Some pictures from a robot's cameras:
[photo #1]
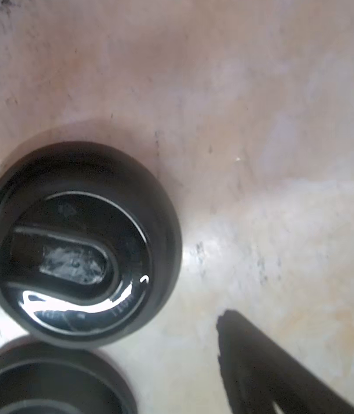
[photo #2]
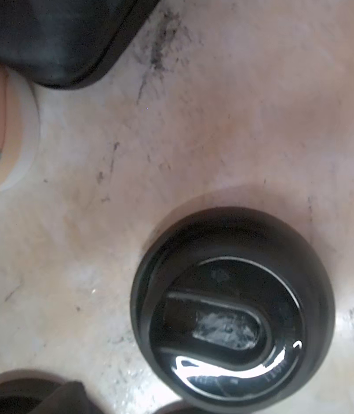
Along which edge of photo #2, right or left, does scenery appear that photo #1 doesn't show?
left
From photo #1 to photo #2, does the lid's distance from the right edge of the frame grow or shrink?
shrink
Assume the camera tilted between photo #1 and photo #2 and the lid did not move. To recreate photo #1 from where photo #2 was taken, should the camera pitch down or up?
down
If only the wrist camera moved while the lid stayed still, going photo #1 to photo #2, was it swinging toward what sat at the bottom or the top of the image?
the top
